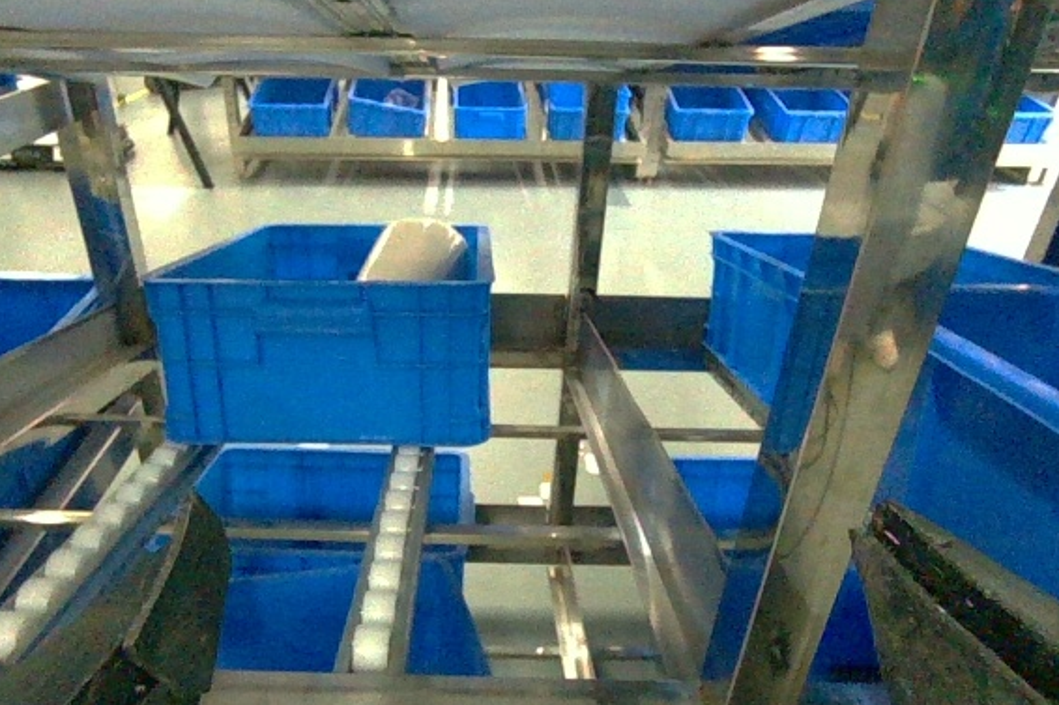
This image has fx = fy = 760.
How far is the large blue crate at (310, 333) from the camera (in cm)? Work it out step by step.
Real size: about 30.6 cm
Opposite edges: (159, 332), (488, 335)
Apparent size = sqrt((488 - 159)^2 + (335 - 332)^2) = 329 px
Distance from the camera = focal length * real size / apparent size = 760 * 30.6 / 329 = 70.7 cm
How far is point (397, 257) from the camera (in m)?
0.966
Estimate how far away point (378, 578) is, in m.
0.551
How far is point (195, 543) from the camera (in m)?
0.091
